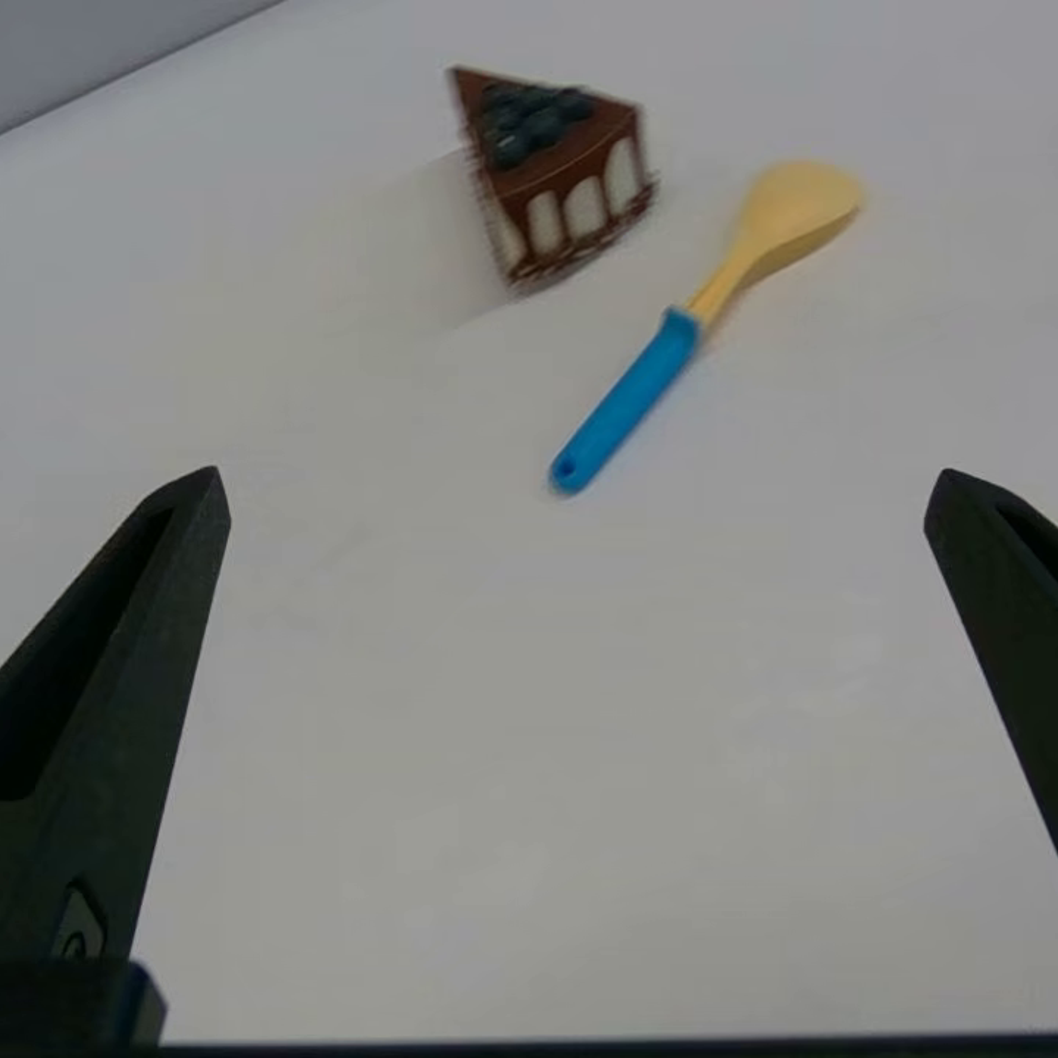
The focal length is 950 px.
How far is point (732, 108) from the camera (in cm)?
40.6
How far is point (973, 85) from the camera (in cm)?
38.5
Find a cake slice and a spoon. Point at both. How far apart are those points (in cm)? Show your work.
Cake slice: pixel (554, 137), depth ≈ 34.9 cm
Spoon: pixel (803, 200), depth ≈ 35.9 cm
Offset across the image ≈ 9.7 cm
Depth offset = 35.9 − 34.9 = 1.0 cm
Distance = √(offset across the image² + depth offset²) = √(9.7² + 1.0²) = 9.8 cm
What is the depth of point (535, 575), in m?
0.323
